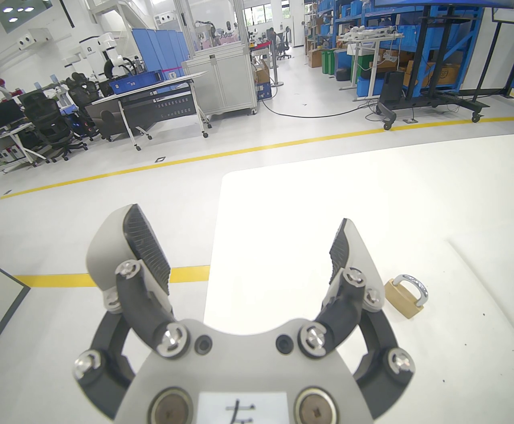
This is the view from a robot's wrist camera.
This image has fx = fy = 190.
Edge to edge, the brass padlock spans 4.7 cm.
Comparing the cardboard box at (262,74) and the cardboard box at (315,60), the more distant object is the cardboard box at (315,60).
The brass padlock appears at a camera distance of 22.6 cm.
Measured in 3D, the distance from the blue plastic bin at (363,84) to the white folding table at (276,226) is 338.2 cm.
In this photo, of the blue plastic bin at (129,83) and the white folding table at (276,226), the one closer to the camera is the white folding table.
